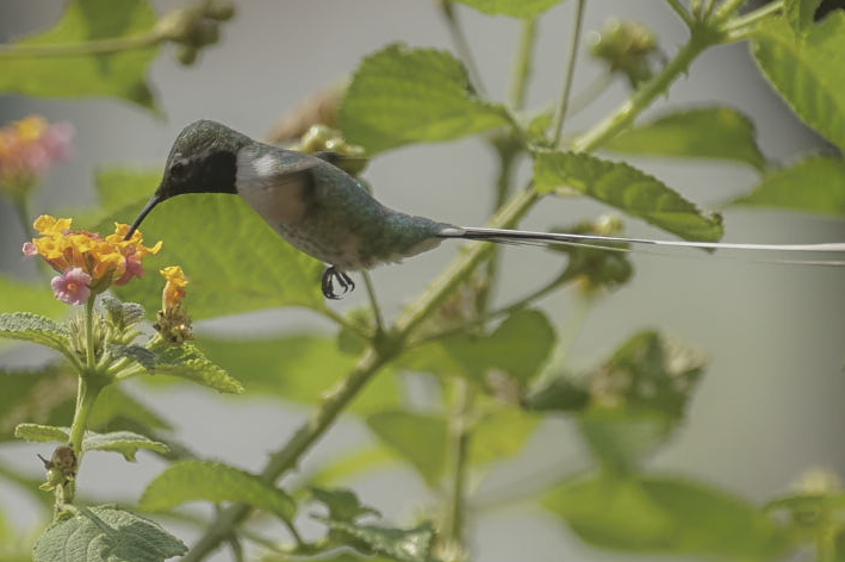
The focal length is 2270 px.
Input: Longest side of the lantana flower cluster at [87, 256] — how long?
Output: ~0.02 m
